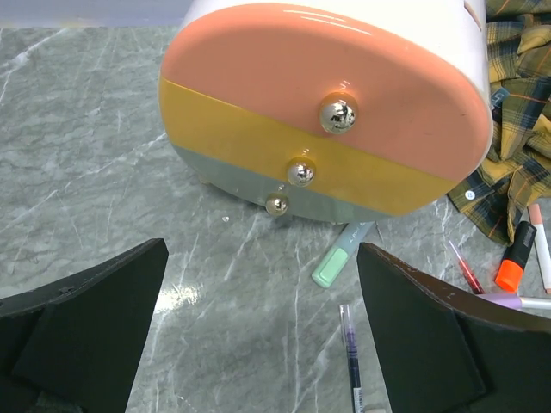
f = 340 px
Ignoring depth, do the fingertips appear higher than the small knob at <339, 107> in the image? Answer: No.
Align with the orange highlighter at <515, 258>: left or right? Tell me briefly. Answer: Right!
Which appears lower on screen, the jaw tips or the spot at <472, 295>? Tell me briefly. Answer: The spot at <472, 295> is lower in the image.
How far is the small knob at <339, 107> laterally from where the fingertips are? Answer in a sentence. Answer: I'd say 0.041 m to the right.
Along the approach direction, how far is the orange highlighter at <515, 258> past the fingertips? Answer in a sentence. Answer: The orange highlighter at <515, 258> is 0.144 m ahead.
